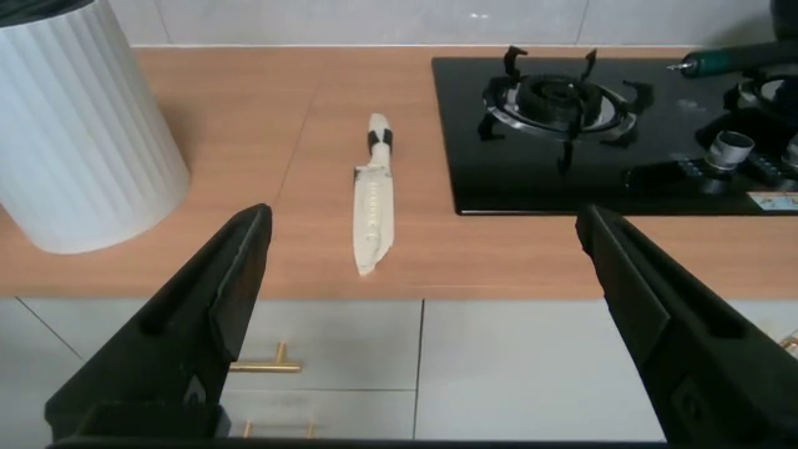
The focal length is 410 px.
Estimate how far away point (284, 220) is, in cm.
42.3
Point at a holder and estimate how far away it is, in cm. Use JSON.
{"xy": [81, 125], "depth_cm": 33.3}
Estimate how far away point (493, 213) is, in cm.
44.0
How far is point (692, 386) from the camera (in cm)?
7.6
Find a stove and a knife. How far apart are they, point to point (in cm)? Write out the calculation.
Stove: pixel (599, 175), depth ≈ 49.0 cm
Knife: pixel (373, 213), depth ≈ 41.6 cm
Gap across the image ≈ 27.0 cm
Depth gap = 49.0 - 41.6 = 7.4 cm
Distance = √(gap across the image² + depth gap²) = √(27.0² + 7.4²) = 28.0 cm
